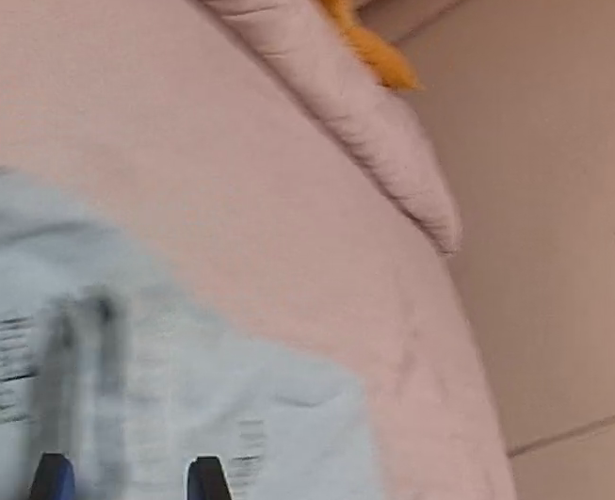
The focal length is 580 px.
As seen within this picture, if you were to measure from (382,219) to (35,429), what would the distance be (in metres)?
0.607

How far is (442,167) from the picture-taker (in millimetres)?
1430

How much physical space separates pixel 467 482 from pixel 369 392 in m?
0.230

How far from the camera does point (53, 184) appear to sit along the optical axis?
21.2 centimetres

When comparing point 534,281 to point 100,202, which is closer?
point 100,202

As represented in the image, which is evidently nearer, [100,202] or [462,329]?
[100,202]

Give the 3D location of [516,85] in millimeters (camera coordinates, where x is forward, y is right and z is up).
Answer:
(1391, 561, 427)

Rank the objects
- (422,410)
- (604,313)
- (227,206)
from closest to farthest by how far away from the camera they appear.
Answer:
(227,206), (422,410), (604,313)

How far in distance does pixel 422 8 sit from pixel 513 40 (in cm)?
27.3

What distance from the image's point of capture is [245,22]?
1.765ft

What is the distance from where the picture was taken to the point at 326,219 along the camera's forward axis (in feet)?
1.677

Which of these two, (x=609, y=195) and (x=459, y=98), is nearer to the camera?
(x=609, y=195)

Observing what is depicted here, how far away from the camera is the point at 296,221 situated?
1.446 ft

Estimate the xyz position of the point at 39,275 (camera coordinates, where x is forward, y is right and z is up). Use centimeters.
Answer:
(16.5, -8.3, -0.7)

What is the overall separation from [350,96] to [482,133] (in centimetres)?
82.6

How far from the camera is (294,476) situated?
23.8cm

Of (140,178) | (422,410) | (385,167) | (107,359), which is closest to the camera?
(107,359)

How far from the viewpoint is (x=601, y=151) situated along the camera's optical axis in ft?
4.055

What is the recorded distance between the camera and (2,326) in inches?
5.81

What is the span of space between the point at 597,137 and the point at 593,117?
0.056 m

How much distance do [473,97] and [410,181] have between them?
2.415 ft

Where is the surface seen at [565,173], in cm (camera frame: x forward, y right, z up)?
(126.4, 62.1, 19.1)

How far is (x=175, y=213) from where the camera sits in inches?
11.36
